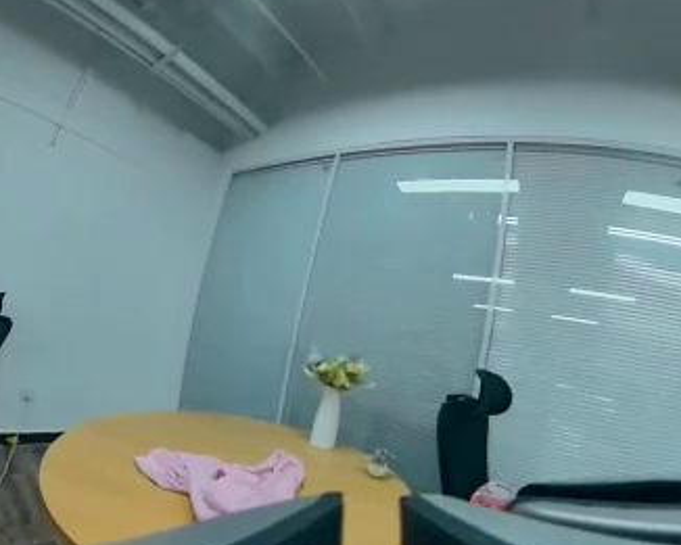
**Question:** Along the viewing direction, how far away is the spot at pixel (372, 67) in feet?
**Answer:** 7.6 feet

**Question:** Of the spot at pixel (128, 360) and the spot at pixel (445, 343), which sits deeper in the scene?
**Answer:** the spot at pixel (128, 360)

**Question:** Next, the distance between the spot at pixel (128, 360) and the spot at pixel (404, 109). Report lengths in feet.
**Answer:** 8.5 feet

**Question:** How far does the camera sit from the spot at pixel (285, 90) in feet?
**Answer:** 9.1 feet

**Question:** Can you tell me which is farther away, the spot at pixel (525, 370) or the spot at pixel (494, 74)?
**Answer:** the spot at pixel (494, 74)

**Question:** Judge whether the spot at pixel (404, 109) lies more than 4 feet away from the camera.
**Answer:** yes

